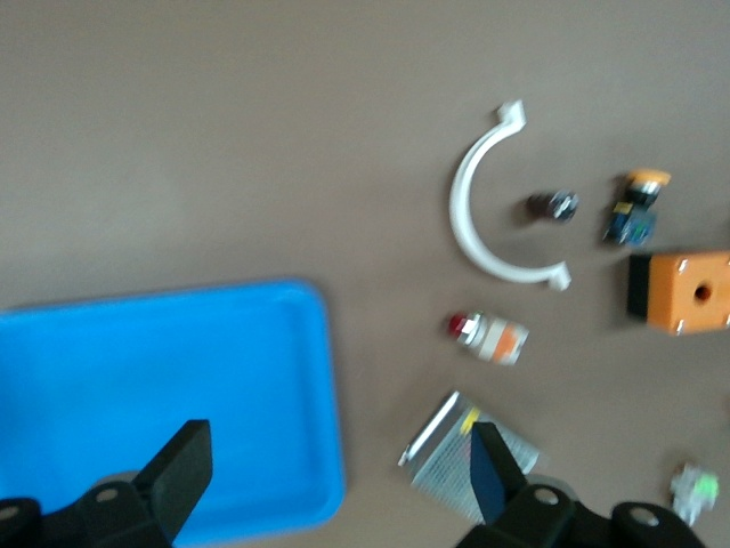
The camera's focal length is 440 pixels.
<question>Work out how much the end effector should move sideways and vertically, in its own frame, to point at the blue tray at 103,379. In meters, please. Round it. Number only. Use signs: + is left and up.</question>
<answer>(+0.25, -0.06)</answer>
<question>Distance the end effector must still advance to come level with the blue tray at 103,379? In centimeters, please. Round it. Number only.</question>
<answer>26</answer>
